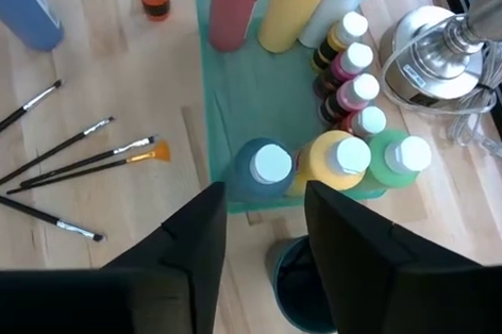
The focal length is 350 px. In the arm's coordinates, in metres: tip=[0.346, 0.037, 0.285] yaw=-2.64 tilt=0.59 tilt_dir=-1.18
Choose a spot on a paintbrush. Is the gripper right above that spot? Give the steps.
Paintbrush: pixel (21, 111)
Going straight down, the gripper lands at: (232, 212)
Offset right in the image ≈ -0.239 m
Offset up in the image ≈ 0.109 m
Image right, in the arm's axes = (cos(yaw), sin(yaw)) = (cos(-2.64), sin(-2.64)) = (-0.877, -0.481)
Image up, in the arm's axes = (-sin(yaw), cos(yaw)) = (0.481, -0.877)
Move = offset right × image right + offset up × image up = -0.239 × (-0.877, -0.481) + 0.109 × (0.481, -0.877) = (0.262, 0.019) m
Goal = tip + move = (0.346, 0.037) + (0.262, 0.019) = (0.608, 0.056) m
Distance to move = √(0.262² + 0.019²) = 0.263 m
Lined up (within 0.02 m)? 0.263 ≥ 0.02, so no
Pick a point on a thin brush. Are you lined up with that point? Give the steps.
Thin brush: pixel (161, 153)
Going straight down, the gripper lands at: (232, 212)
Offset right in the image ≈ -0.084 m
Offset up in the image ≈ 0.065 m
Image right, in the arm's axes = (cos(yaw), sin(yaw)) = (cos(-2.64), sin(-2.64)) = (-0.877, -0.481)
Image up, in the arm's axes = (-sin(yaw), cos(yaw)) = (0.481, -0.877)
Move = offset right × image right + offset up × image up = -0.084 × (-0.877, -0.481) + 0.065 × (0.481, -0.877) = (0.105, -0.017) m
Goal = tip + move = (0.346, 0.037) + (0.105, -0.017) = (0.451, 0.020) m
Distance to move = √(0.105² + (-0.017)²) = 0.106 m
Lined up (within 0.02 m)? 0.106 ≥ 0.02, so no
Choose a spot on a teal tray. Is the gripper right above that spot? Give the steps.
Teal tray: pixel (260, 98)
Going straight down, the gripper lands at: (232, 212)
Offset right in the image ≈ 0.033 m
Offset up in the image ≈ 0.138 m
Image right, in the arm's axes = (cos(yaw), sin(yaw)) = (cos(-2.64), sin(-2.64)) = (-0.877, -0.481)
Image up, in the arm's axes = (-sin(yaw), cos(yaw)) = (0.481, -0.877)
Move = offset right × image right + offset up × image up = 0.033 × (-0.877, -0.481) + 0.138 × (0.481, -0.877) = (0.037, -0.137) m
Goal = tip + move = (0.346, 0.037) + (0.037, -0.137) = (0.383, -0.100) m
Distance to move = √(0.037² + (-0.137)²) = 0.142 m
Lined up (within 0.02 m)? 0.142 ≥ 0.02, so no
